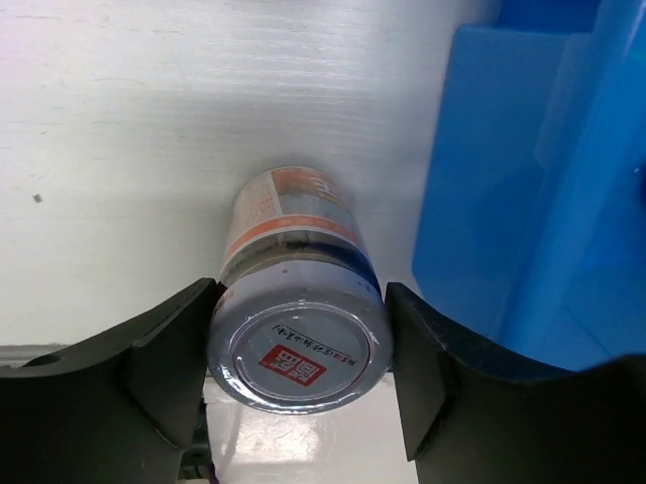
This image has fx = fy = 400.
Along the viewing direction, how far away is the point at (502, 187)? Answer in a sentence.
The depth is 0.124m.

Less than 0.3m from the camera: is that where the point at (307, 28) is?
yes

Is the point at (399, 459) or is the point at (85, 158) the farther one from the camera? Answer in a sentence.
It's the point at (399, 459).

